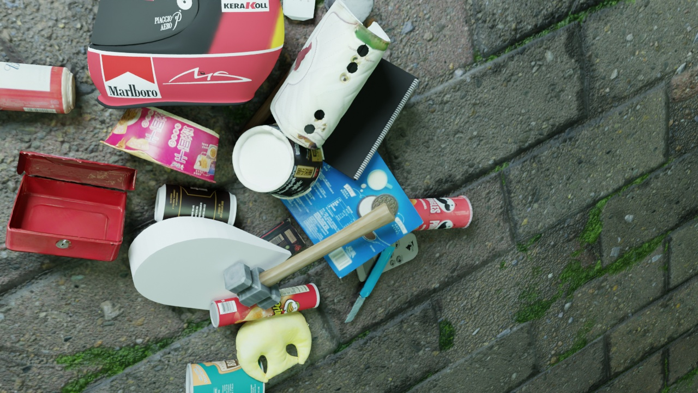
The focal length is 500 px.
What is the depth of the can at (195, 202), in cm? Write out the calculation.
Edges: (155, 202), (236, 206)
True size across the view ≈ 14.2 cm
Apparent size = √((236 − 155)² + (206 − 202)²) = 81 px
Depth = focal length × true size ÷ apparent size = 500 × 14.2 ÷ 81 = 87.7 cm
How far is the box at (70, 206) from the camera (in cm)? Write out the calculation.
Edges: (14, 202), (124, 220)
True size across the view ≈ 17.3 cm
Apparent size = √((124 − 14)² + (220 − 202)²) = 111 px
Depth = focal length × true size ÷ apparent size = 500 × 17.3 ÷ 111 = 77.9 cm
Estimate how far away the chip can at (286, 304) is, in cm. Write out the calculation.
Edges: (209, 315), (319, 293)
True size across the view ≈ 22.4 cm
Apparent size = √((319 − 209)² + (315 − 293)²) = 112 px
Depth = focal length × true size ÷ apparent size = 500 × 22.4 ÷ 112 = 100.0 cm
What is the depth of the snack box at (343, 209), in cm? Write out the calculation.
Edges: (308, 237), (396, 178)
True size across the view ≈ 19.9 cm
Apparent size = √((396 − 308)² + (237 − 178)²) = 106 px
Depth = focal length × true size ÷ apparent size = 500 × 19.9 ÷ 106 = 93.9 cm
